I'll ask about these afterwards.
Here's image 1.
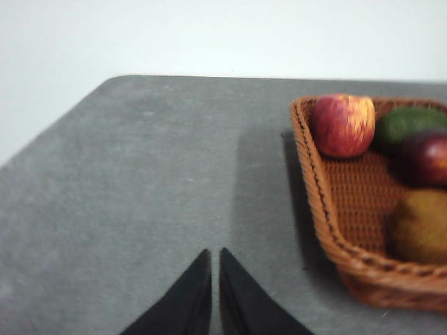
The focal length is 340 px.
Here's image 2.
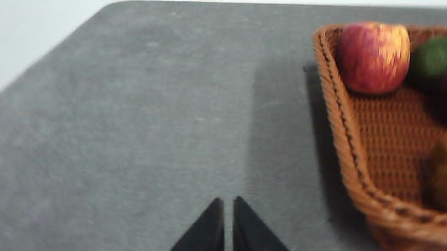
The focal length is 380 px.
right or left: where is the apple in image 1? Right
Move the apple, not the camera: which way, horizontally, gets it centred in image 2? Left
